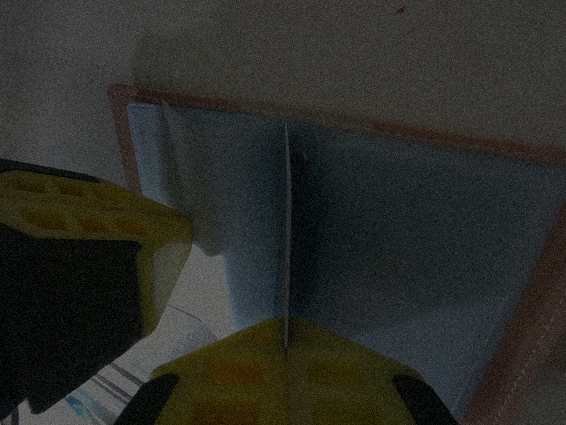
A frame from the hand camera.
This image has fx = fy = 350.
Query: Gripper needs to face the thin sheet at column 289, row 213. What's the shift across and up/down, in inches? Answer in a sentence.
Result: The alignment correction needed for the thin sheet at column 289, row 213 in the gripper's own frame is 0.0 in to the right and 1.0 in up.
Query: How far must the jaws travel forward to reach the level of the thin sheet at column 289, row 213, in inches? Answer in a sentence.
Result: Ignoring sideways offset, the thin sheet at column 289, row 213 is ahead of the fingertips along the gripper's axis by 0.9 in.
